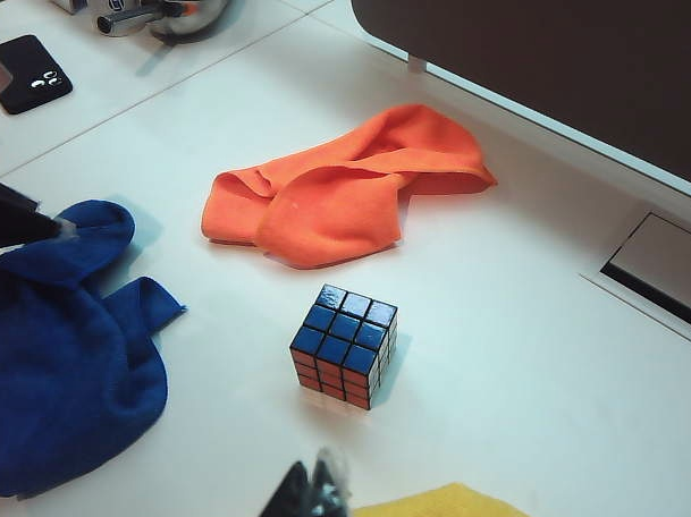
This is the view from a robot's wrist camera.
For the cube located at column 343, row 346 versus the yellow cloth located at column 451, row 515 in the camera frame, the vertical direction is up.
direction to move the cube located at column 343, row 346 to reach the yellow cloth located at column 451, row 515, left or right: right
